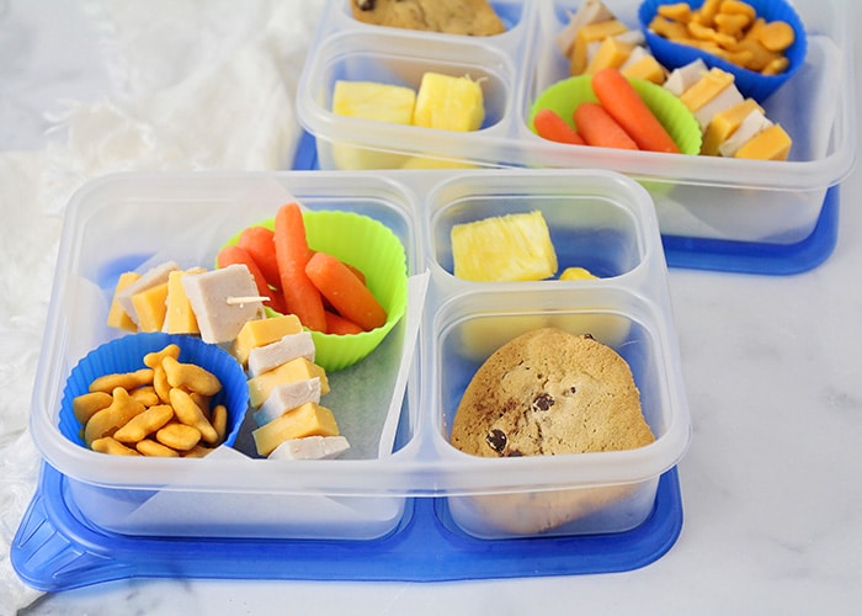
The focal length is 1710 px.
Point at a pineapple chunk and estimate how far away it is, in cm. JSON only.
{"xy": [504, 249], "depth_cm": 66.0}
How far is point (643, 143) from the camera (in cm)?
70.5
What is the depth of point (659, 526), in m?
0.609
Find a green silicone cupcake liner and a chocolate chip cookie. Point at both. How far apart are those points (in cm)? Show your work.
Green silicone cupcake liner: at (372, 264), depth ≈ 67.0 cm
Chocolate chip cookie: at (549, 399), depth ≈ 60.8 cm
Difference across the image ≈ 8.2 cm
Depth difference = 67.0 − 60.8 = 6.2 cm
Straight-line distance = √(difference across the image² + depth difference²) = √(8.2² + 6.2²) = 10.3 cm
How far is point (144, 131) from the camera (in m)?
0.731
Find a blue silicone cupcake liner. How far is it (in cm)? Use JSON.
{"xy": [133, 360], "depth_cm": 62.3}
